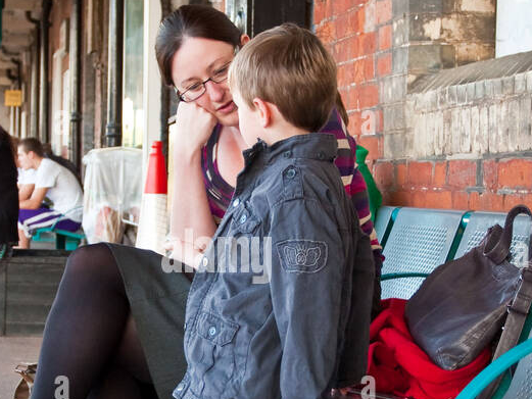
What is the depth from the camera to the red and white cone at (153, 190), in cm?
327.7
